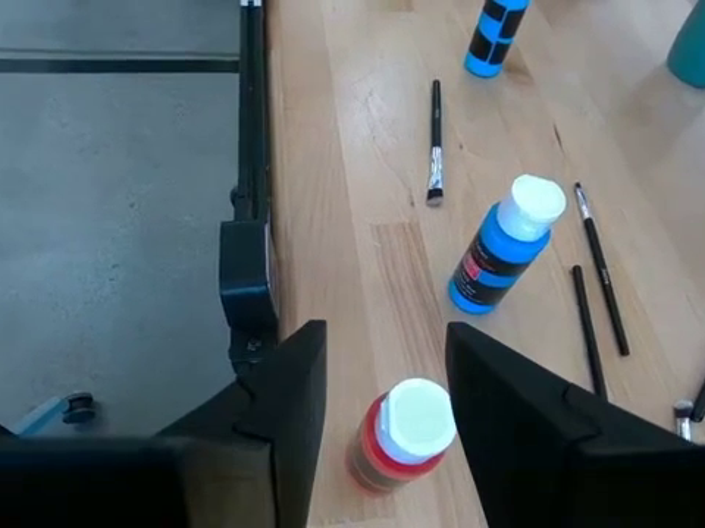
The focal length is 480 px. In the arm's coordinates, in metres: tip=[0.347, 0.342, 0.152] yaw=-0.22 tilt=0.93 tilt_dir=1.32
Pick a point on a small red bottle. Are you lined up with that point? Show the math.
Small red bottle: at (401, 430)
Spot straight below the gripper: (362, 433)
Gap right in the picture ~ 0.011 m
Gap up in the picture ~ -0.005 m
Picture right, in the arm's axes = (cos(yaw), sin(yaw)) = (cos(-0.22), sin(-0.22)) = (0.976, -0.218)
Picture up, in the arm's axes = (-sin(yaw), cos(yaw)) = (0.218, 0.976)
Move = gap right * picture right + gap up * picture up = 0.011 * (0.976, -0.218) + (-0.005) * (0.218, 0.976) = (0.010, -0.007) m
Target = tip + move = (0.347, 0.342) + (0.010, -0.007) = (0.357, 0.335) m
Length of the move = sqrt(0.010**2 + (-0.007)**2) = 0.012 m
Lined up (within 0.02 m)? 0.012 < 0.02, so yes
